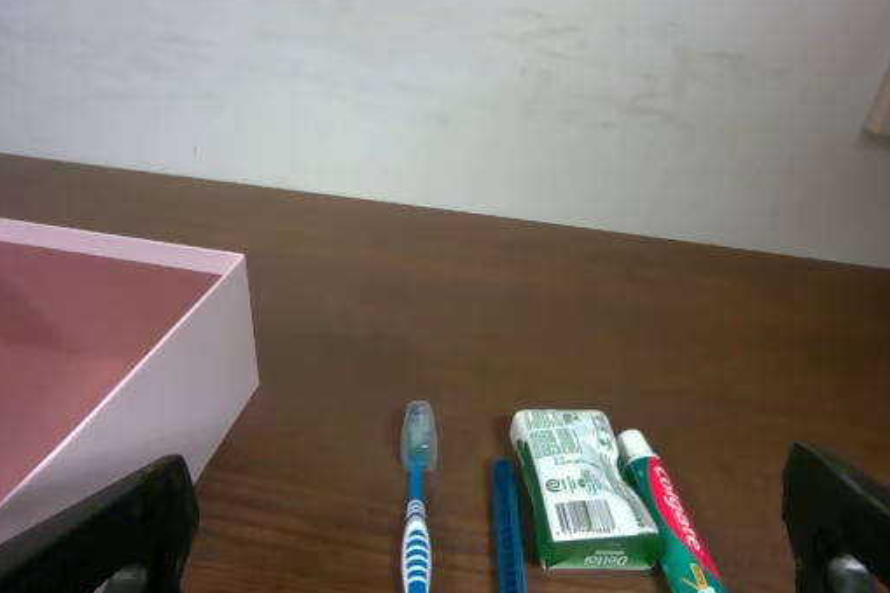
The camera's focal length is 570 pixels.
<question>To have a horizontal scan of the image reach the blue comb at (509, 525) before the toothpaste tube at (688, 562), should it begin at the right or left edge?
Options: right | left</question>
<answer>left</answer>
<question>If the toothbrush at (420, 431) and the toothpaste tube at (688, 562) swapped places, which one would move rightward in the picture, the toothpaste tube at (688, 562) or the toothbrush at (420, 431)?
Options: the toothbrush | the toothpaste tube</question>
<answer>the toothbrush</answer>
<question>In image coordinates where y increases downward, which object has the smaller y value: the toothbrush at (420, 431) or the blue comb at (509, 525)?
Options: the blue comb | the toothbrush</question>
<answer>the toothbrush</answer>
